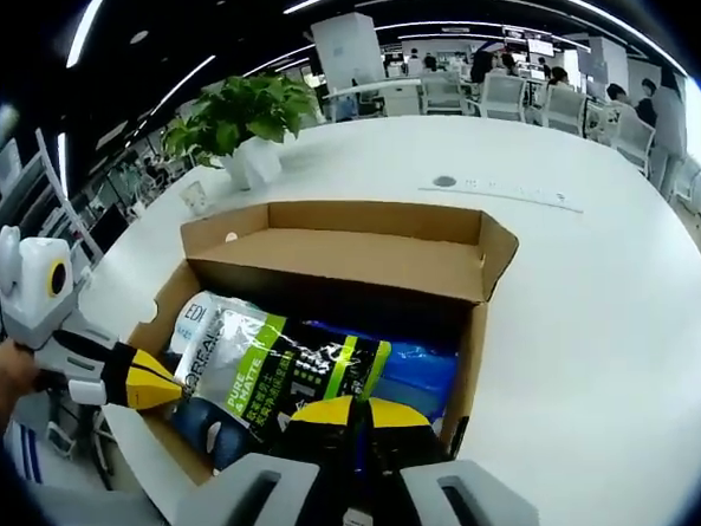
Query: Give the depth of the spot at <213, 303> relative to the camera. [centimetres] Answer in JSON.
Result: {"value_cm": 19.3}
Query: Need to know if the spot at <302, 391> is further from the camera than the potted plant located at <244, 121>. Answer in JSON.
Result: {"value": false}
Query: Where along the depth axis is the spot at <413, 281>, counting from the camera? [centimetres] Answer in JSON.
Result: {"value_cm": 14.7}
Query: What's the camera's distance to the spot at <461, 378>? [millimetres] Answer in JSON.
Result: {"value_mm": 105}
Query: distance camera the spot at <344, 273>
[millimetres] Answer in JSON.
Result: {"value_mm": 165}
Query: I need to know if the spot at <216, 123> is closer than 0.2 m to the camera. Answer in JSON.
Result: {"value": false}
